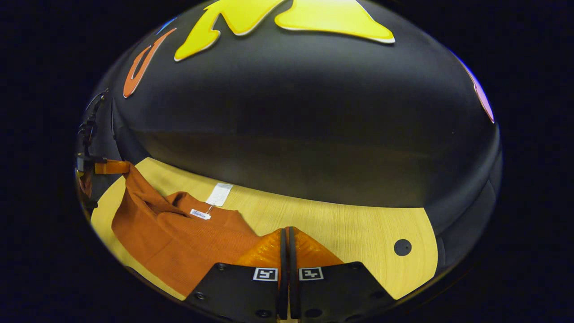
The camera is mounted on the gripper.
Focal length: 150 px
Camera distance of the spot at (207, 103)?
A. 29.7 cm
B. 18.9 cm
B.
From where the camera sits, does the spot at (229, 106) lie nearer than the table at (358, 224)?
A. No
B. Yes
B.
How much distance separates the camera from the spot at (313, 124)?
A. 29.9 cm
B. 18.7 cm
B.
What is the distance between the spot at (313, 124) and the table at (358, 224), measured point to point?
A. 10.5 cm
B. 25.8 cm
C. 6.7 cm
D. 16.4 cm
B.
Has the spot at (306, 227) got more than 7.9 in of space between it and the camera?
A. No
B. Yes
B.
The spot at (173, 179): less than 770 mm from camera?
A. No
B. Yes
B.
